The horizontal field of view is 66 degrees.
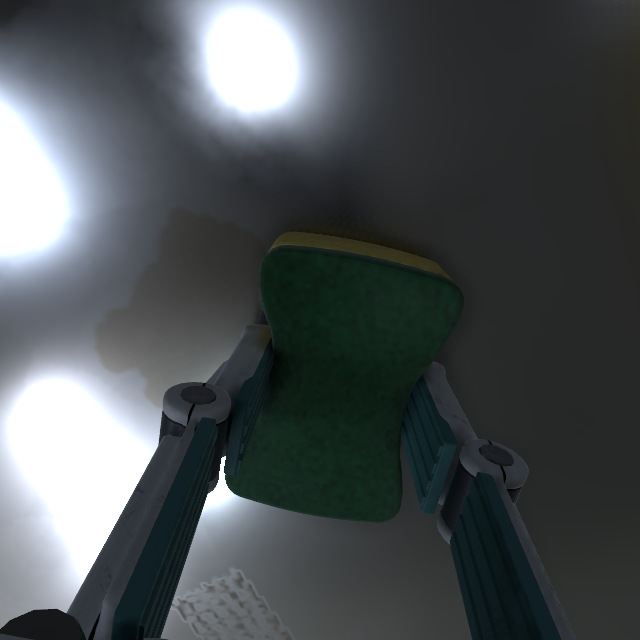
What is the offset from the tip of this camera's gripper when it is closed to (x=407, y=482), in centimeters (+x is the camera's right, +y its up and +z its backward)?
(3.1, -4.5, -4.1)

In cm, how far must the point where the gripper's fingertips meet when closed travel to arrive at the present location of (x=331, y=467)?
2.7

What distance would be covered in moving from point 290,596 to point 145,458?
9.7 centimetres

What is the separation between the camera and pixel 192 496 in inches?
3.73

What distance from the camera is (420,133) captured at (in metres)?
0.167

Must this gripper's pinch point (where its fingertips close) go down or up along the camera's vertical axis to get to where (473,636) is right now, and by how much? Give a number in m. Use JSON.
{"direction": "down", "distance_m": 0.039}

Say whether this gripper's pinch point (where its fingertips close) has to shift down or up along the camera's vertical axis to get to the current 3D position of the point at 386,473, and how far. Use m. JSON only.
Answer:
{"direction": "down", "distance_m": 0.029}

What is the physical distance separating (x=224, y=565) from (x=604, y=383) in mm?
184

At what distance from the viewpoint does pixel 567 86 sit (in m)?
0.161

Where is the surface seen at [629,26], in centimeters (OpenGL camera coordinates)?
(9.7, 9.2, -15.4)

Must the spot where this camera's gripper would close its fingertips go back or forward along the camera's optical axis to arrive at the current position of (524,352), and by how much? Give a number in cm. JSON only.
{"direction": "forward", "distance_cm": 2.0}

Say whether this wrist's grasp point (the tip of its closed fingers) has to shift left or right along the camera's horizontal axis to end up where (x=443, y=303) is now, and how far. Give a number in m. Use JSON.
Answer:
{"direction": "right", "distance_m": 0.032}

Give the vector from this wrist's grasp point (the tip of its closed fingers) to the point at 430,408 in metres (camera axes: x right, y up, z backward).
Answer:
(0.027, -0.001, 0.022)

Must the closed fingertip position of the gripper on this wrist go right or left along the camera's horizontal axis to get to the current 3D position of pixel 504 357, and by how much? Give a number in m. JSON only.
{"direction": "right", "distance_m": 0.065}

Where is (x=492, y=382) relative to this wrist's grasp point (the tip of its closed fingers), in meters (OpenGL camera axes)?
(0.062, 0.001, -0.025)

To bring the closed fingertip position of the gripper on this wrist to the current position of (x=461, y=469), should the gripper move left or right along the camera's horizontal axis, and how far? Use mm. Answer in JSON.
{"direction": "right", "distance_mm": 30}

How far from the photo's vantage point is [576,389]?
0.639 ft

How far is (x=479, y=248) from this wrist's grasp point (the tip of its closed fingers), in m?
0.073

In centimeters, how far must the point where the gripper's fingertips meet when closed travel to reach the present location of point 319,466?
2.7

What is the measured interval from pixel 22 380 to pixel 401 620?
0.204 meters
